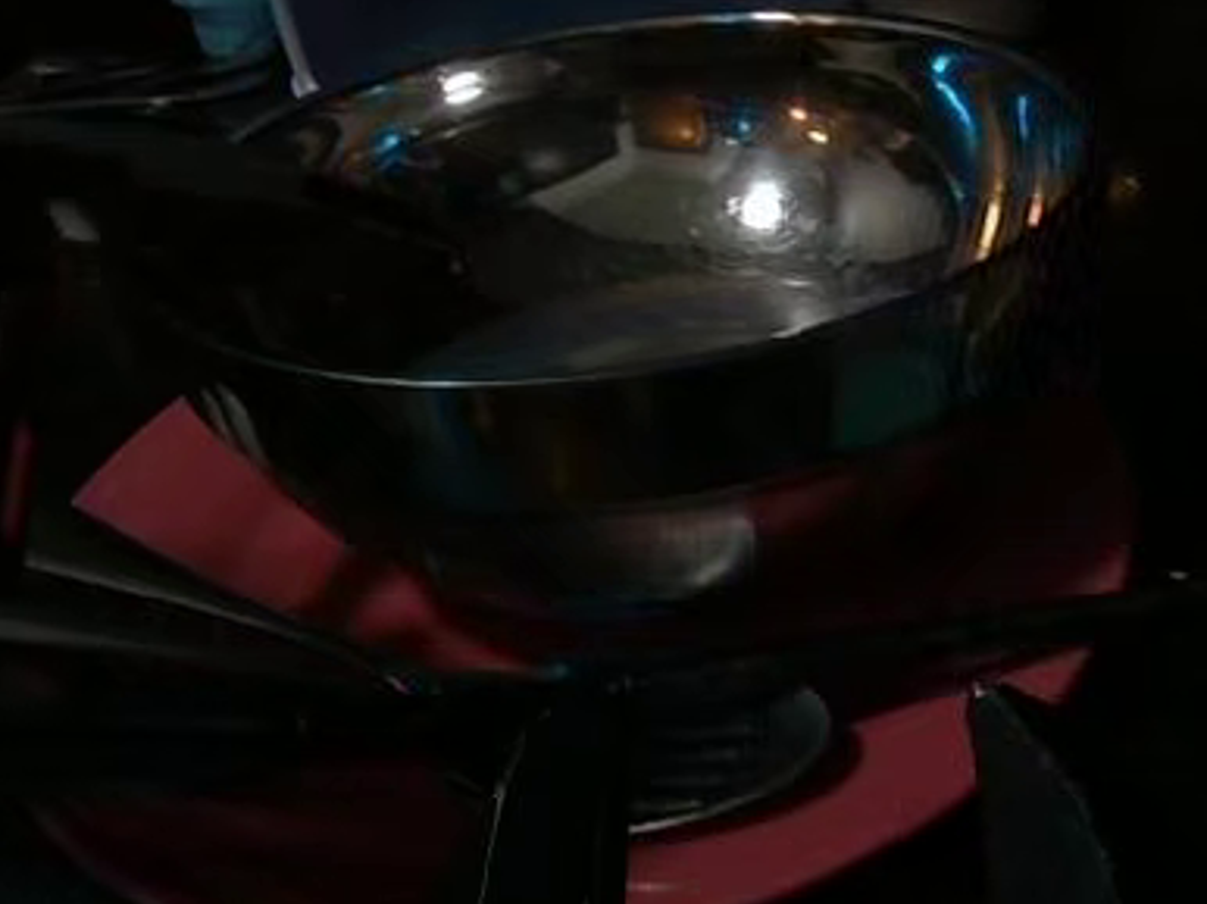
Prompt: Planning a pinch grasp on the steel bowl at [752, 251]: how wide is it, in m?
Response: 0.128 metres

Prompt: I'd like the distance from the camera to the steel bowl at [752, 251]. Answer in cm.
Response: 27.7 centimetres

